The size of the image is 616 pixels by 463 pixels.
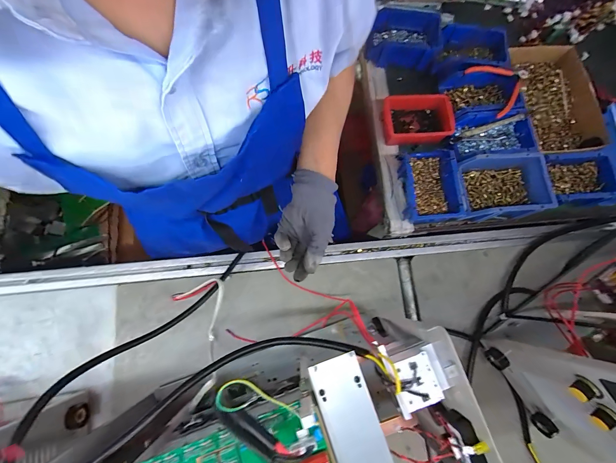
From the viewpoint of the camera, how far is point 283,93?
0.802 ft

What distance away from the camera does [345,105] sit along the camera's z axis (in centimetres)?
41.0

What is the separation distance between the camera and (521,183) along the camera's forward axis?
0.604m

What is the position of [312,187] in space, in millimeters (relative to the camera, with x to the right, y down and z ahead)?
(6, -61, 396)

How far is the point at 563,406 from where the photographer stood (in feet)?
1.512

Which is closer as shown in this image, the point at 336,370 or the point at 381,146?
the point at 336,370

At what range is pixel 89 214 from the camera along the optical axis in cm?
97.7

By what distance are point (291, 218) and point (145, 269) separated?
0.384 metres

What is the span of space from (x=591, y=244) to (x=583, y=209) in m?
0.083

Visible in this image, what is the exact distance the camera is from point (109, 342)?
1.844ft

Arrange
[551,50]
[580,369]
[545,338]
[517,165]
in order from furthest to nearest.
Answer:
[551,50], [517,165], [545,338], [580,369]

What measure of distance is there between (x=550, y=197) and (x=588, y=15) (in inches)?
23.44

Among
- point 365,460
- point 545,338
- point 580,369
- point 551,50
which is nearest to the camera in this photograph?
point 365,460

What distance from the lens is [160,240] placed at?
1.728 ft

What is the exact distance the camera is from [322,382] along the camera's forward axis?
1.149 ft

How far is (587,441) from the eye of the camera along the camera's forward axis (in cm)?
44.0

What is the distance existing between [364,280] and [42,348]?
661 millimetres

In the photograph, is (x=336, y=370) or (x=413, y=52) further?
(x=413, y=52)

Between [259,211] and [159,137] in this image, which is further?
[259,211]

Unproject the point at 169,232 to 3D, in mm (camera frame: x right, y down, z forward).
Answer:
(-234, 1, 480)

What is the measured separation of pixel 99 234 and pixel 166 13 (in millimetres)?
1043

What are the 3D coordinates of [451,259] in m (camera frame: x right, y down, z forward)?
(0.316, 0.062, 0.627)

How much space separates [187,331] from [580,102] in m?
1.027
